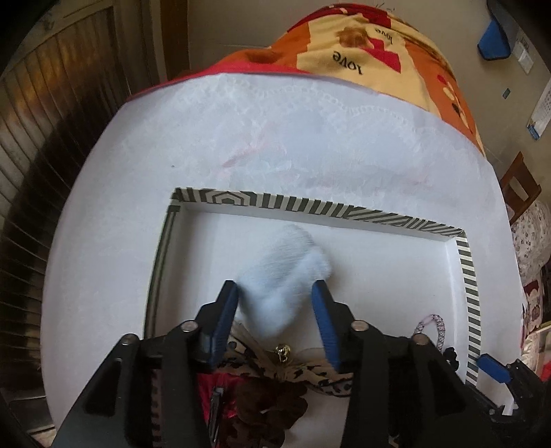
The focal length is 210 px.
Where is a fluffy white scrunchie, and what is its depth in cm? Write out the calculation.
Location: (286, 269)
Endpoints: (243, 323), (315, 241)
Size in pixels = sqrt((315 - 243)^2 + (323 - 241)^2) = 109 px
Physical size: about 7.4 cm
Distance from the camera = focal length * physical size / size in pixels = 210 * 7.4 / 109 = 14.3 cm
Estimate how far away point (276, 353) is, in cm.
13.6
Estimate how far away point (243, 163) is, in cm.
20.8
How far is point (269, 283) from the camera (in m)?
0.127
